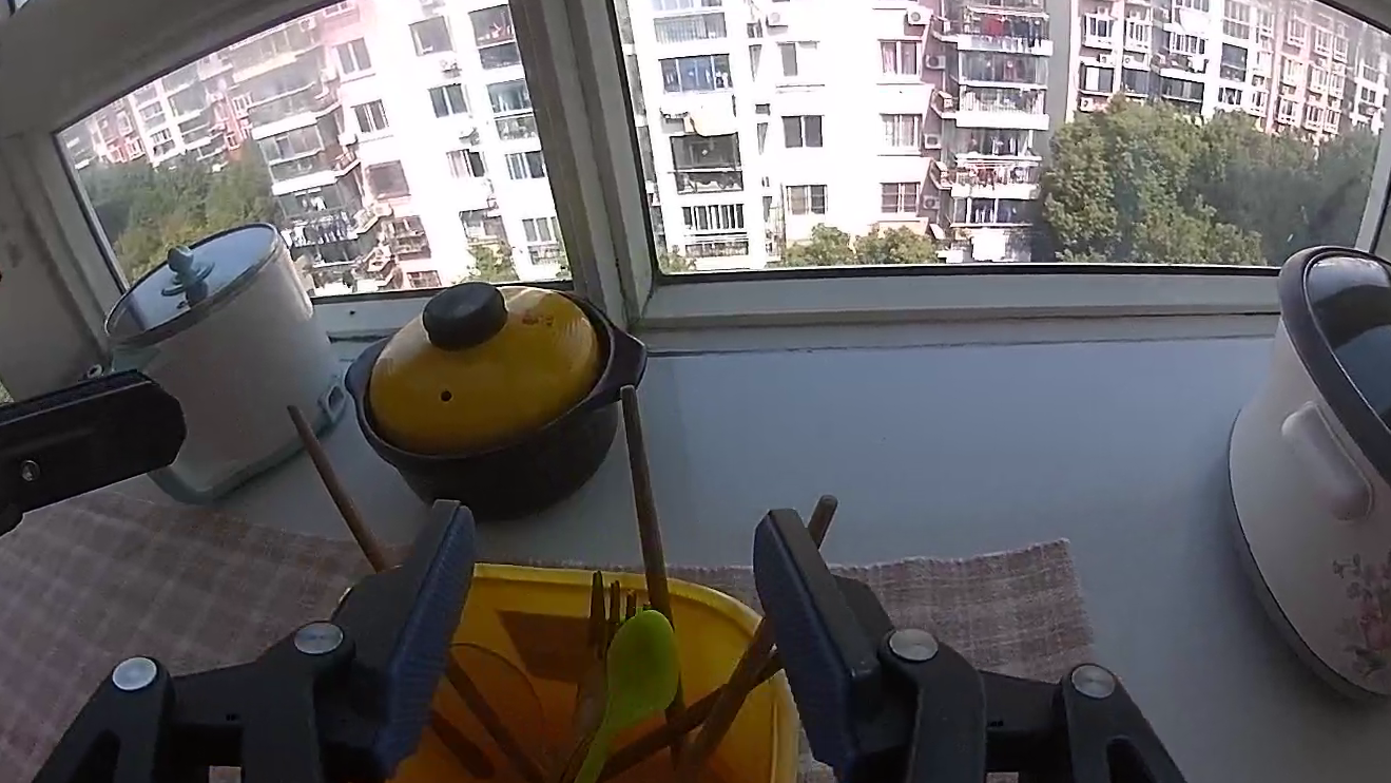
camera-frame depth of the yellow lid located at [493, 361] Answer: The camera sees the yellow lid located at [493, 361] at a depth of 36.0 cm.
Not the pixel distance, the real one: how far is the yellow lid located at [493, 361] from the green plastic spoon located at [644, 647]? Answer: The actual distance between the yellow lid located at [493, 361] and the green plastic spoon located at [644, 647] is close to 22.8 cm.
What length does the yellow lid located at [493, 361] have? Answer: Taking its longest dimension, the yellow lid located at [493, 361] measures about 14.4 cm.
